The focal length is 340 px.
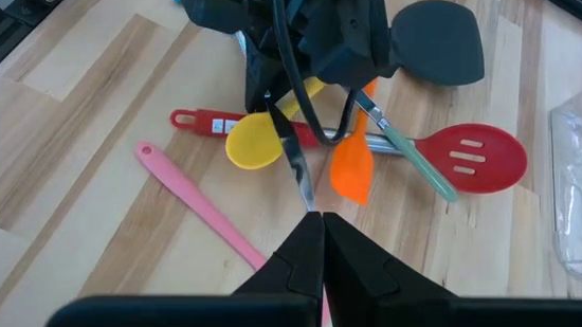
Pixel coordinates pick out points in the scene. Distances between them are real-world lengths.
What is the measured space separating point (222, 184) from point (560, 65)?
21.12 inches

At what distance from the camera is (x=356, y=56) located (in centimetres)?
20.8

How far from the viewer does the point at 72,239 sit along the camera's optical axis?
242mm

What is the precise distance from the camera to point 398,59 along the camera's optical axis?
40.2cm

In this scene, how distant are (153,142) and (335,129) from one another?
0.537 feet

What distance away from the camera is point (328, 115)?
0.348 m

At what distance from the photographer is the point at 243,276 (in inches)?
10.58

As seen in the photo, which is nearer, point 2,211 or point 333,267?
point 333,267

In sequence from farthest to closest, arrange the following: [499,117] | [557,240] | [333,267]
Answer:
[499,117]
[557,240]
[333,267]

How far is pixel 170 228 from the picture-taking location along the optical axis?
265 mm

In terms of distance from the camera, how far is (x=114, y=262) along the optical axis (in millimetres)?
245

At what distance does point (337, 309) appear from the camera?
0.266 ft

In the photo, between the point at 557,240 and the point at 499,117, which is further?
the point at 499,117

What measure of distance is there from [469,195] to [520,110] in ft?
0.549

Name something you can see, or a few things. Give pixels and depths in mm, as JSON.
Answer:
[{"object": "orange spatula", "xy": [352, 166], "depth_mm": 296}]

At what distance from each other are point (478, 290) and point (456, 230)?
0.196ft

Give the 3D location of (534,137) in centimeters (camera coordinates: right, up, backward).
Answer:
(31.1, 3.4, -43.5)

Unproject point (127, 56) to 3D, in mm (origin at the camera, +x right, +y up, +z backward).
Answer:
(-145, 95, -304)
